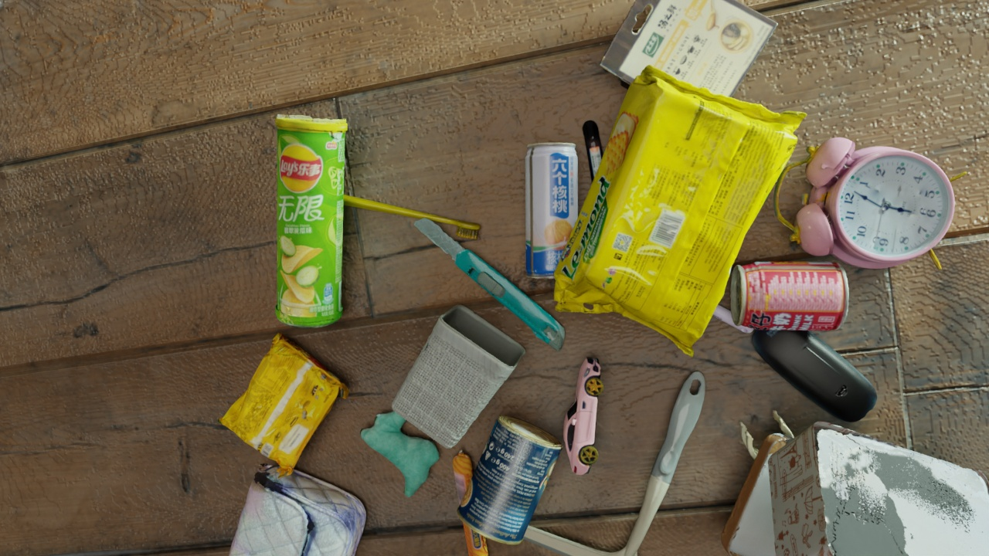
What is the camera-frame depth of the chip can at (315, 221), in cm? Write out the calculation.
Edge pixels: (310, 116), (310, 327)
Physical span across the view ≈ 22.2 cm
Span in pixels = 327 − 116 = 211 px
Focal length ≈ 710 px
Depth = focal length × physical span ÷ span in pixels = 710 × 22.2 ÷ 211 = 74.7 cm
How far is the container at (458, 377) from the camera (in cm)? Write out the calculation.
Edge pixels: (492, 324), (417, 428)
Physical span across the view ≈ 13.4 cm
Span in pixels = √((492 − 417)² + (428 − 324)²) = 128 px
Depth = focal length × physical span ÷ span in pixels = 710 × 13.4 ÷ 128 = 74.3 cm
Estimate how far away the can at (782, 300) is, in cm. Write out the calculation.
Edge pixels: (730, 296), (848, 296)
Physical span across the view ≈ 11.4 cm
Span in pixels = 848 − 730 = 118 px
Depth = focal length × physical span ÷ span in pixels = 710 × 11.4 ÷ 118 = 68.6 cm
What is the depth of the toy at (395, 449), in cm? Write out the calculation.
Edge pixels: (378, 414), (427, 478)
Physical span across the view ≈ 9.0 cm
Span in pixels = √((427 − 378)² + (478 − 414)²) = 81 px
Depth = focal length × physical span ÷ span in pixels = 710 × 9.0 ÷ 81 = 78.9 cm
